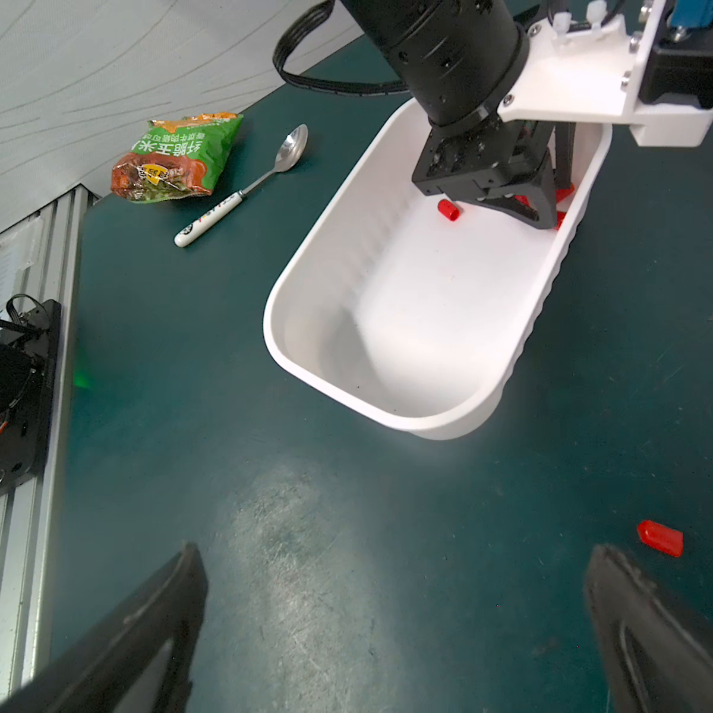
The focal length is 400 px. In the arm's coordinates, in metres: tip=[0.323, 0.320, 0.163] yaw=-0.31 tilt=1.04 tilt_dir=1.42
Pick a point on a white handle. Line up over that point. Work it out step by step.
White handle: at (203, 224)
Where the gripper would land: (460, 600)
Offset right in the picture ≈ -0.254 m
Offset up in the picture ≈ 0.333 m
Picture right, in the arm's axes = (cos(yaw), sin(yaw)) = (cos(-0.31), sin(-0.31)) = (0.952, -0.305)
Picture up, in the arm's axes = (-sin(yaw), cos(yaw)) = (0.305, 0.952)
Move = offset right * picture right + offset up * picture up = -0.254 * (0.952, -0.305) + 0.333 * (0.305, 0.952) = (-0.140, 0.394) m
Target = tip + move = (0.323, 0.320) + (-0.140, 0.394) = (0.183, 0.714) m
Distance to move = sqrt((-0.140)^2 + 0.394^2) = 0.418 m
Lined up before moving (within 0.02 m)? 0.418 >= 0.02, so no
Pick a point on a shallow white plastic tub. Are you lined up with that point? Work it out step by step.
Shallow white plastic tub: at (405, 305)
Where the gripper would land: (460, 600)
Offset right in the picture ≈ -0.027 m
Offset up in the picture ≈ 0.190 m
Picture right, in the arm's axes = (cos(yaw), sin(yaw)) = (cos(-0.31), sin(-0.31)) = (0.952, -0.305)
Picture up, in the arm's axes = (-sin(yaw), cos(yaw)) = (0.305, 0.952)
Move = offset right * picture right + offset up * picture up = -0.027 * (0.952, -0.305) + 0.190 * (0.305, 0.952) = (0.032, 0.189) m
Target = tip + move = (0.323, 0.320) + (0.032, 0.189) = (0.355, 0.509) m
Distance to move = sqrt(0.032^2 + 0.189^2) = 0.192 m
Lined up (within 0.02 m)? 0.192 >= 0.02, so no
